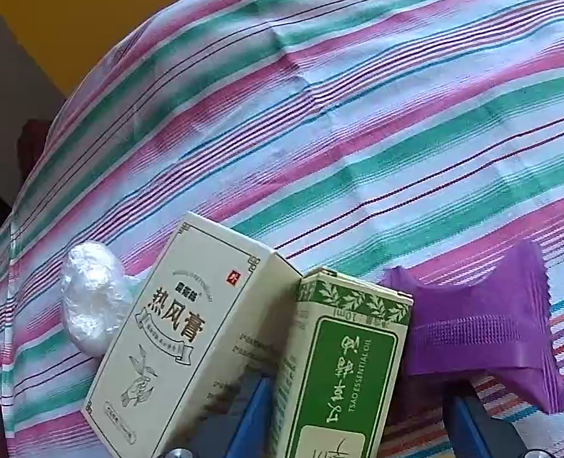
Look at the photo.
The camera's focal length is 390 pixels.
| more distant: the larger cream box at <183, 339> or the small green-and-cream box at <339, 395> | The larger cream box. |
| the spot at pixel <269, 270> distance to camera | 0.120 m. |
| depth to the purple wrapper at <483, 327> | 0.094 m. |
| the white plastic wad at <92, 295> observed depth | 0.191 m. |
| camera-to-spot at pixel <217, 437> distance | 0.085 m. |
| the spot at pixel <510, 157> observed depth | 0.149 m. |
